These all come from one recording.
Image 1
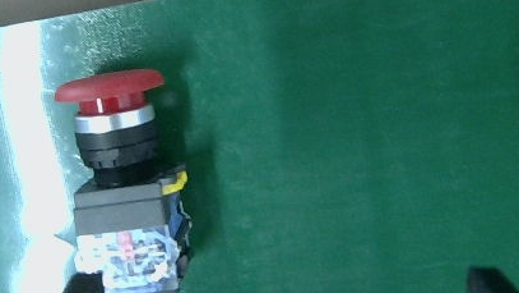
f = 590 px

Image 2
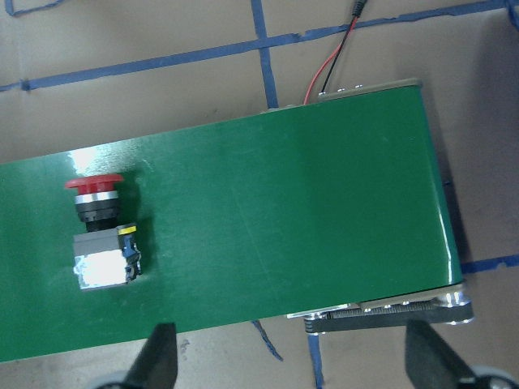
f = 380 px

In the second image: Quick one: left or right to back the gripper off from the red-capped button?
right
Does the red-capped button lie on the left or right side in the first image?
left
